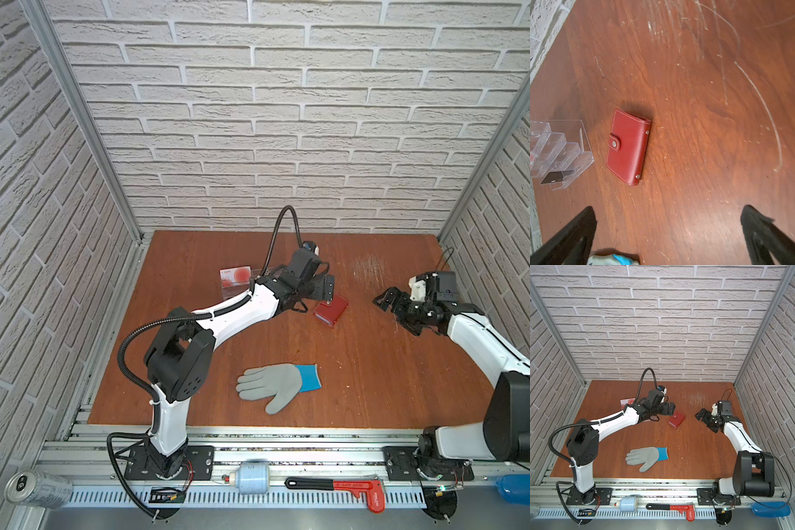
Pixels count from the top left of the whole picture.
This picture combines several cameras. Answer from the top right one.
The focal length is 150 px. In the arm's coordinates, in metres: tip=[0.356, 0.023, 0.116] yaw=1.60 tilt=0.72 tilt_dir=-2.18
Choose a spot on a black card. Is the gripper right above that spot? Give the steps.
Black card: at (553, 177)
Going straight down, the gripper lands at: (716, 167)
Gap right in the picture ~ -0.429 m
Gap up in the picture ~ -0.092 m
Picture right, in the arm's axes = (cos(yaw), sin(yaw)) = (cos(1.60), sin(1.60)) = (-0.029, 1.000)
Picture up, in the arm's axes = (-sin(yaw), cos(yaw)) = (-1.000, -0.029)
Move = gap right * picture right + gap up * picture up = -0.429 * (-0.029, 1.000) + (-0.092) * (-1.000, -0.029) = (0.104, -0.426) m
Target = tip + move = (0.356, 0.023) + (0.104, -0.426) = (0.460, -0.403) m
Distance to move = sqrt(0.104**2 + (-0.426)**2) = 0.439 m
Lined up (within 0.02 m)? 0.439 >= 0.02, so no
